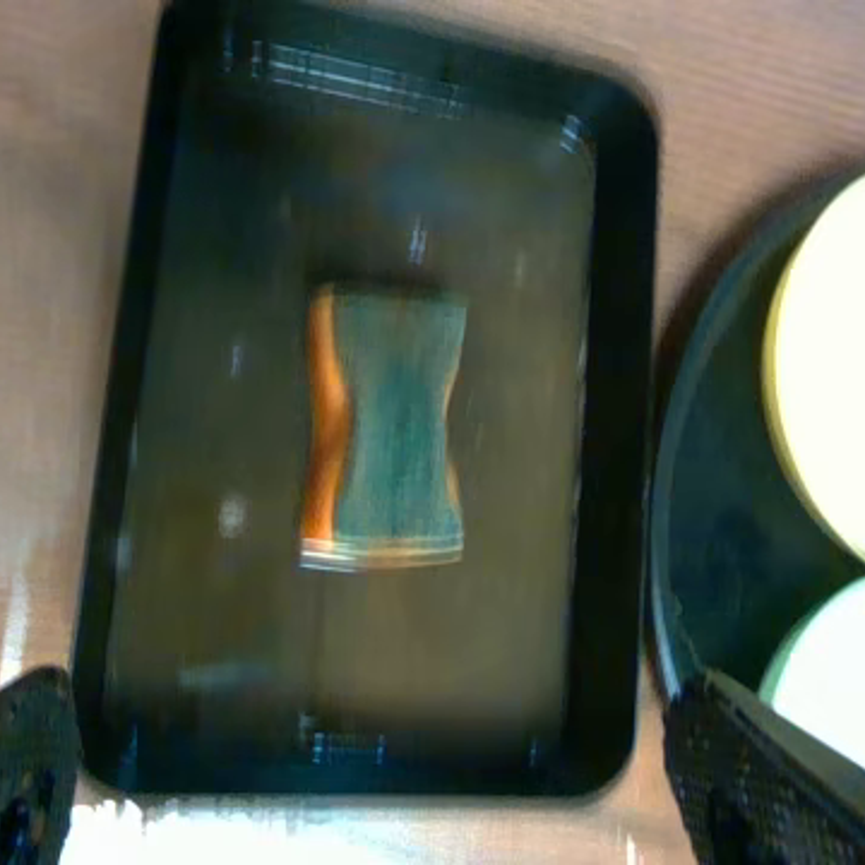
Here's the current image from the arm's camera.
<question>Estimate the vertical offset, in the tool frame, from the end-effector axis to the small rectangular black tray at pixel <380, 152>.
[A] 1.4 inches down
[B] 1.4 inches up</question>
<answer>[B] 1.4 inches up</answer>
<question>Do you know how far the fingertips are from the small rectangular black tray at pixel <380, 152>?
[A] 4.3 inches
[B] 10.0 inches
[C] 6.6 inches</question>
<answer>[B] 10.0 inches</answer>
